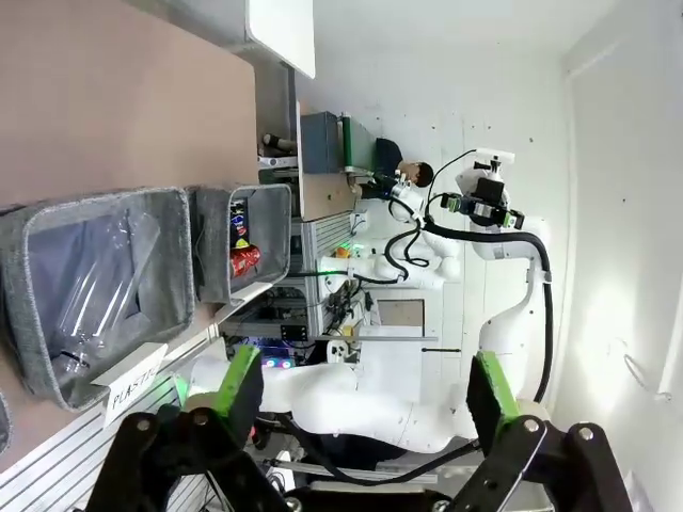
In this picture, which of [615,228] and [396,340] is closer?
[396,340]

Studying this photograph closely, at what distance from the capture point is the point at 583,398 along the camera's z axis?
265.6cm

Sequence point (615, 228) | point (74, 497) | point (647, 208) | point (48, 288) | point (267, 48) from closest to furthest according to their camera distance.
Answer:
point (48, 288)
point (74, 497)
point (267, 48)
point (647, 208)
point (615, 228)

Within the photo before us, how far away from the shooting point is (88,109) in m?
0.428

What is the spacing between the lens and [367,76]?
3075mm

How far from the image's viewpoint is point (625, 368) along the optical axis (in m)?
2.072

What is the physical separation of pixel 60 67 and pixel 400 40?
3135mm

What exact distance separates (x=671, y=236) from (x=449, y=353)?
221.6 cm

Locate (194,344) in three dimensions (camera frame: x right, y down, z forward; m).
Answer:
(-0.352, 0.197, 0.871)

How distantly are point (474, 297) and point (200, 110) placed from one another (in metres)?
3.008

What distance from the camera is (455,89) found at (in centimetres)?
294.0

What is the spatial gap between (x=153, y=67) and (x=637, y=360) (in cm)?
281.6

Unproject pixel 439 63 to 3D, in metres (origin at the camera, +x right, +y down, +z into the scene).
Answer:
(0.827, -1.682, 2.919)

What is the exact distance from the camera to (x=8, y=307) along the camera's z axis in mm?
293

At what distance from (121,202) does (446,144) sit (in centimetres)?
298.3

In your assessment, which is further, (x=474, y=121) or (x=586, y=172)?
(x=474, y=121)

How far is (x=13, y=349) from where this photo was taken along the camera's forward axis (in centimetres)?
30.9

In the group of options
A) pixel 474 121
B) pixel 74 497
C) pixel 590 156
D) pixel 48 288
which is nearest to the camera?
pixel 48 288

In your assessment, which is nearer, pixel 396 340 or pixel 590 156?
pixel 396 340

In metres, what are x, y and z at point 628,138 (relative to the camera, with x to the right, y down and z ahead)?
(1.912, -0.826, 1.987)

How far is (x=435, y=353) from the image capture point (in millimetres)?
3423

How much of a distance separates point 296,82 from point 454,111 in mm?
1423

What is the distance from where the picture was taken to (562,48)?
8.268 feet
